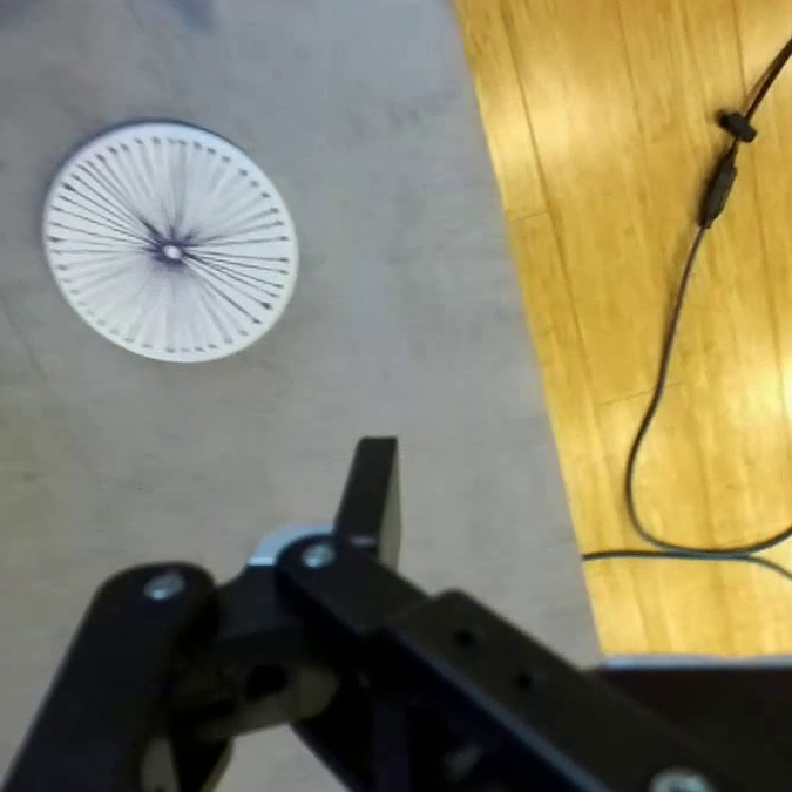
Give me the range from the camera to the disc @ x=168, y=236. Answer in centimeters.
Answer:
36.3 centimeters
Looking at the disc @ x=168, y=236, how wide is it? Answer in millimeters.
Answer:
105 millimeters
